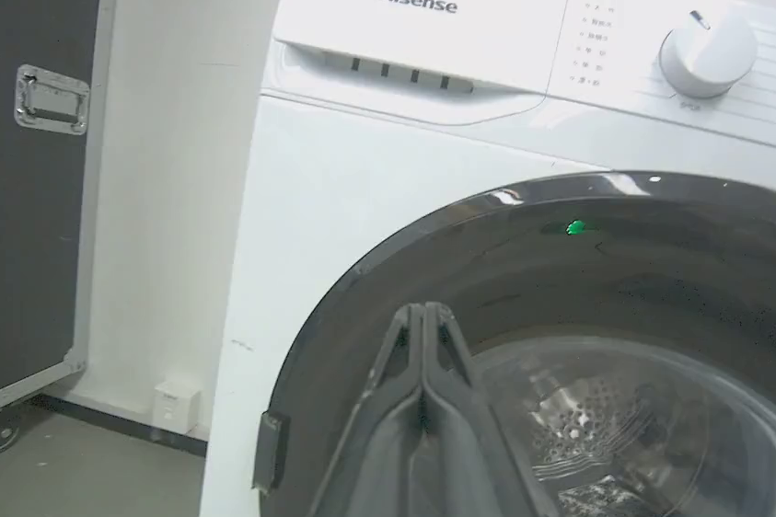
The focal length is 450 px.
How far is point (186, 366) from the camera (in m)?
1.014
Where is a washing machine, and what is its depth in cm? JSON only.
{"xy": [322, 200], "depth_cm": 33.7}
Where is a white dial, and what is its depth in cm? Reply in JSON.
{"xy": [708, 54], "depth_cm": 28.5}
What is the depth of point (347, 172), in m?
0.332
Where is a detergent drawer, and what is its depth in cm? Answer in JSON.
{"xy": [404, 72], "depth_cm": 32.2}
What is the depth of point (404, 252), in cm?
29.5
